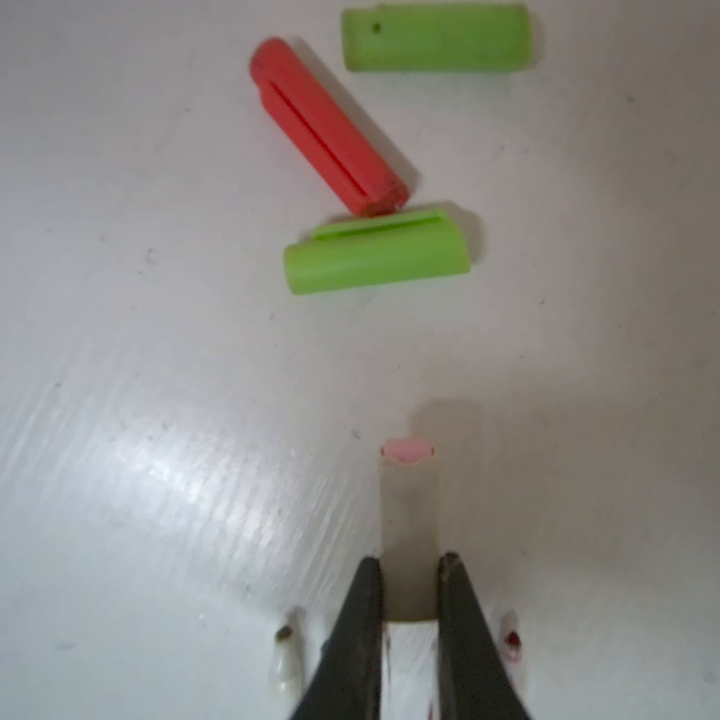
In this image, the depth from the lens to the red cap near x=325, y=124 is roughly 0.09 metres.
